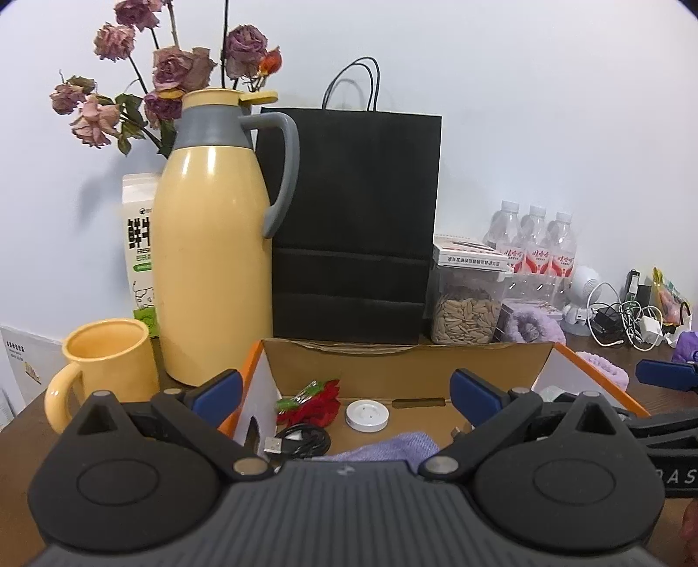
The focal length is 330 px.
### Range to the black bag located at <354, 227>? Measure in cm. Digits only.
43.9

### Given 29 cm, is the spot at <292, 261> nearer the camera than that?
No.

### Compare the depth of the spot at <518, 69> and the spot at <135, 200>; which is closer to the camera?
spot at <135, 200>

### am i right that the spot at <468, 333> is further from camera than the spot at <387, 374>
Yes.

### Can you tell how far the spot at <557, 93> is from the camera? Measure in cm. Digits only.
46.2

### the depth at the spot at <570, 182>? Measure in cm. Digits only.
51.6

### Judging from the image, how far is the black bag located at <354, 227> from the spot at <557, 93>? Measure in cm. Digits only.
51.7

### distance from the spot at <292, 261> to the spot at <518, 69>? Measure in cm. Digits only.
55.9

